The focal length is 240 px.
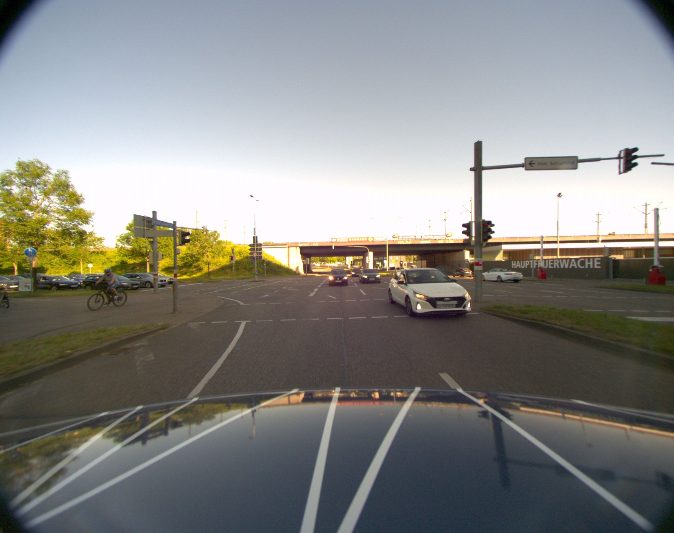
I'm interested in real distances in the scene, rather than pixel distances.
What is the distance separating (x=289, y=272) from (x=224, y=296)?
31765 millimetres

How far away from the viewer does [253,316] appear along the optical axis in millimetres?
8696

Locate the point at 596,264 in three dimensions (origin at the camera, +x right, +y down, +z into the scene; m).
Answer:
(26.75, -0.46, 24.55)

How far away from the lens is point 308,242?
172 ft

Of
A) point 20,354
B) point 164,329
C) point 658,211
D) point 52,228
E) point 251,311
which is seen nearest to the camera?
point 20,354

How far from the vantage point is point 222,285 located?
81.8ft

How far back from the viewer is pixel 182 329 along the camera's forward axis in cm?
706

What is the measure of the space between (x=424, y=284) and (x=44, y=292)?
27.9 meters

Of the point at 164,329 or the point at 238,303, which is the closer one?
the point at 164,329

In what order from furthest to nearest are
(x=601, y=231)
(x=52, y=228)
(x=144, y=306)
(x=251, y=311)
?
(x=601, y=231)
(x=52, y=228)
(x=144, y=306)
(x=251, y=311)

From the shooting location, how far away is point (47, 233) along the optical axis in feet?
54.5

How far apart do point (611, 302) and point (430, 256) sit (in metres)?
58.4

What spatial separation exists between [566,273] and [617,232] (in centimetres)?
3172

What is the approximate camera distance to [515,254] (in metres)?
44.2

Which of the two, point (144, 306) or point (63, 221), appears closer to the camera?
point (144, 306)

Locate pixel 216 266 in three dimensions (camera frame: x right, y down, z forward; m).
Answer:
(-23.90, -0.52, 46.43)

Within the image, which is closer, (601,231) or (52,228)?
(52,228)

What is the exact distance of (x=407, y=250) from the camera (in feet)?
181

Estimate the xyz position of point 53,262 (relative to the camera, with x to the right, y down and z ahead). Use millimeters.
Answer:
(-63279, -1476, 52625)

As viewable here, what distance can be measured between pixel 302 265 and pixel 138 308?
4419 centimetres

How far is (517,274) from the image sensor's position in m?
22.3

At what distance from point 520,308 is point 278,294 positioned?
513 inches

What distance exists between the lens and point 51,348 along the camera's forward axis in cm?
504
